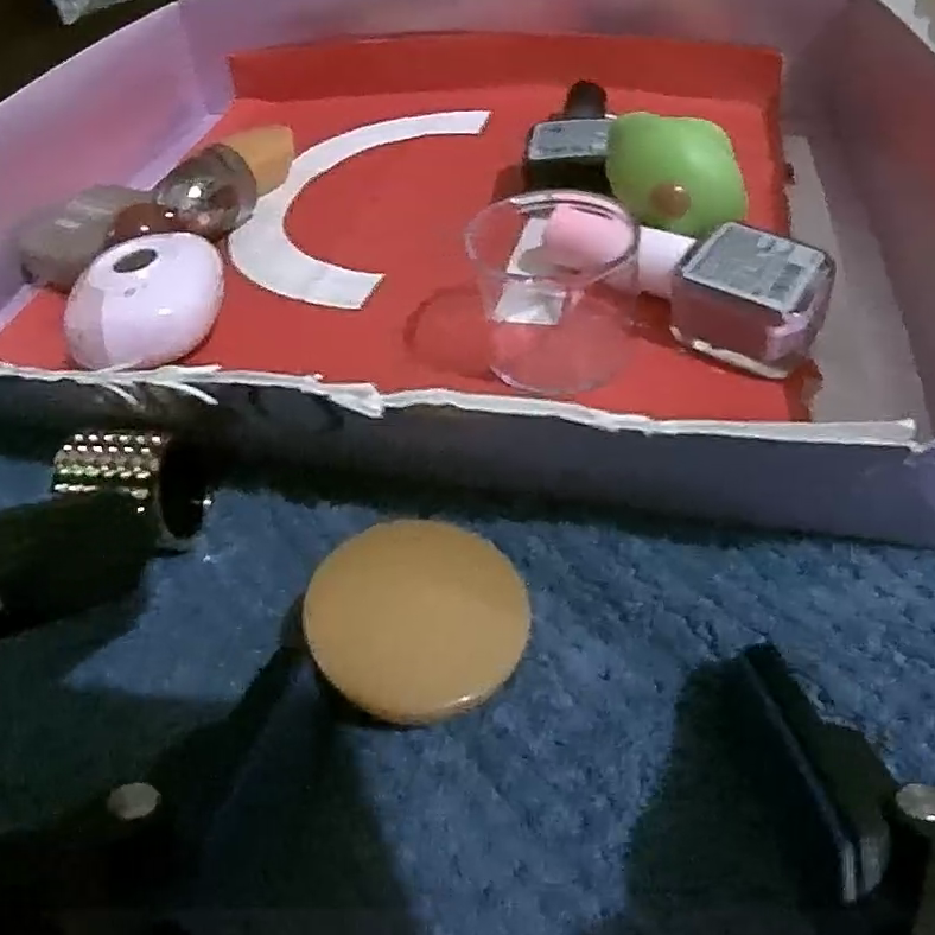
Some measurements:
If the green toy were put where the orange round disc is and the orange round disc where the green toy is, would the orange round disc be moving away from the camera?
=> yes
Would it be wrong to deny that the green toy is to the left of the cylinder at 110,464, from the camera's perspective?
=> no
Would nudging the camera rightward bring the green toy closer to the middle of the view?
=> yes
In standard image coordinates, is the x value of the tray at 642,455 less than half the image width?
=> no
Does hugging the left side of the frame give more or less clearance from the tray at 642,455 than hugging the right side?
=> more
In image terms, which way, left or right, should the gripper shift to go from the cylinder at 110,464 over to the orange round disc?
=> right
